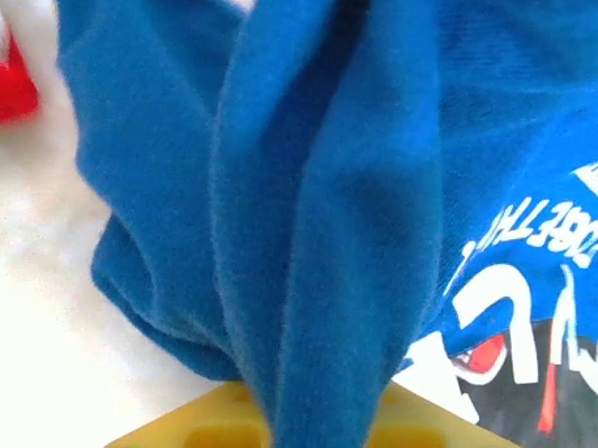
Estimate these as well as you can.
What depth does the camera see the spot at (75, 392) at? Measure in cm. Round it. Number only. 18
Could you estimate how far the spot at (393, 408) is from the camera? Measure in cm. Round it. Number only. 8
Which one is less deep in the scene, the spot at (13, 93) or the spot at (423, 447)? spot at (423, 447)
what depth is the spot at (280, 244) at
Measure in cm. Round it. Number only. 7
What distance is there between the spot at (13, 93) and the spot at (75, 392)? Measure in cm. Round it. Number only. 10
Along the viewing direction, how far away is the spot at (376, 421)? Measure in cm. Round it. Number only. 7
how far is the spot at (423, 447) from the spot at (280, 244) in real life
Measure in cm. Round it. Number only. 3
